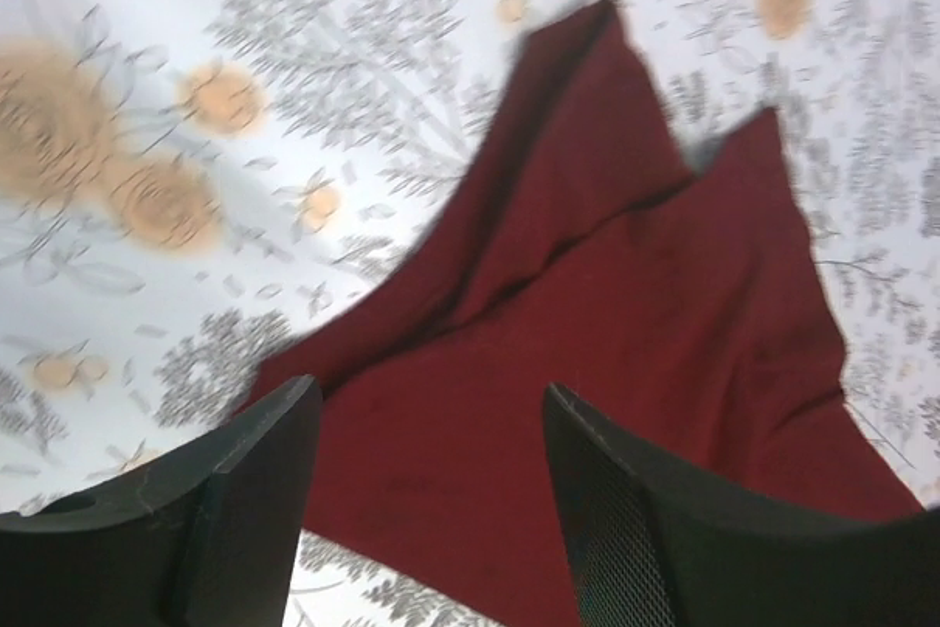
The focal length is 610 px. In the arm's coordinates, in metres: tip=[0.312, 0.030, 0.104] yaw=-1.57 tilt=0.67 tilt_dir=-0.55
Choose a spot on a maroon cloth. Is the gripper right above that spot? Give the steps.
Maroon cloth: at (587, 267)
Where the gripper would land: (336, 297)
Gap right in the image ≈ 0.100 m
Gap up in the image ≈ 0.007 m
Image right, in the arm's axes = (cos(yaw), sin(yaw)) = (cos(-1.57), sin(-1.57)) = (0.001, -1.000)
Image up, in the arm's axes = (-sin(yaw), cos(yaw)) = (1.000, 0.001)
Move = gap right * image right + gap up * image up = 0.100 * (0.001, -1.000) + 0.007 * (1.000, 0.001) = (0.007, -0.100) m
New position = tip + move = (0.312, 0.030) + (0.007, -0.100) = (0.319, -0.070) m
Length of the move = sqrt(0.007^2 + (-0.100)^2) = 0.100 m
Lined up (within 0.02 m)? 0.100 >= 0.02, so no
